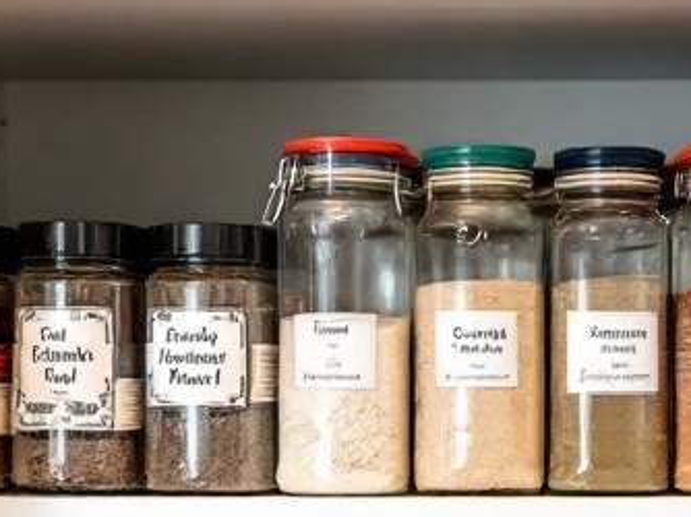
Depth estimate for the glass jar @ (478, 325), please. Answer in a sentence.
The glass jar @ (478, 325) sits about 42.4 inches away.

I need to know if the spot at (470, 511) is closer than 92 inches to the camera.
yes

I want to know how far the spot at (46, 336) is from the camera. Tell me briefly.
Roughly 42.9 inches from the viewpoint.

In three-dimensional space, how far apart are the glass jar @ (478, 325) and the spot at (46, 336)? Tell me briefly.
Approximately 7.8 inches.

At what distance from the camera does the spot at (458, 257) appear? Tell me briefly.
43.4 inches.

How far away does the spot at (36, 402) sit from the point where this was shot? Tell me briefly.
42.9 inches or so.

